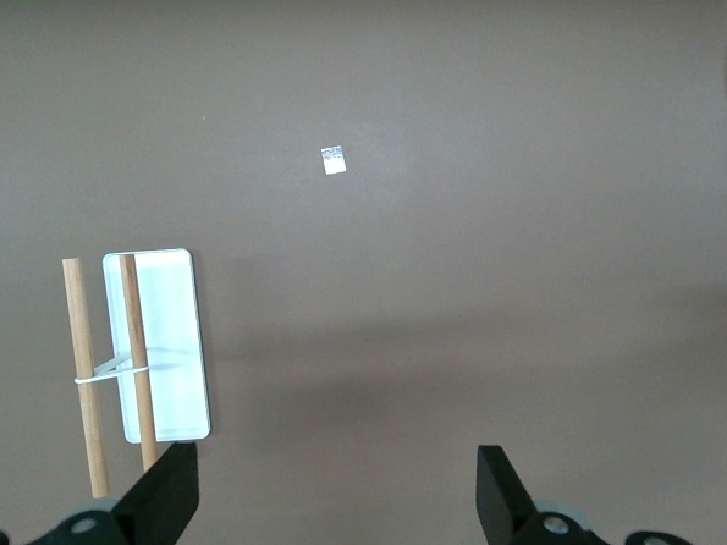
The z-distance from the camera to the surface at (89, 488) is 61 cm.
Measured from the camera, the surface at (296, 274) is 58 cm away.
The estimated depth of the surface at (640, 175) from the camera is 57 cm.
In camera coordinates, the surface at (455, 422) has a depth of 60 cm.
